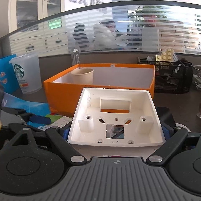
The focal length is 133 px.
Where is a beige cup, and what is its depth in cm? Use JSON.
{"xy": [83, 75], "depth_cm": 38.5}
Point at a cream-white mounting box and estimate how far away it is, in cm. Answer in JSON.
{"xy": [115, 118], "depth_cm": 14.4}
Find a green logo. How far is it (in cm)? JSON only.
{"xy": [18, 71], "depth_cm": 46.0}
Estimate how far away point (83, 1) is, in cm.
245.1
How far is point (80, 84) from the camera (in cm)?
28.7
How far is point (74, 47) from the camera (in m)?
0.594
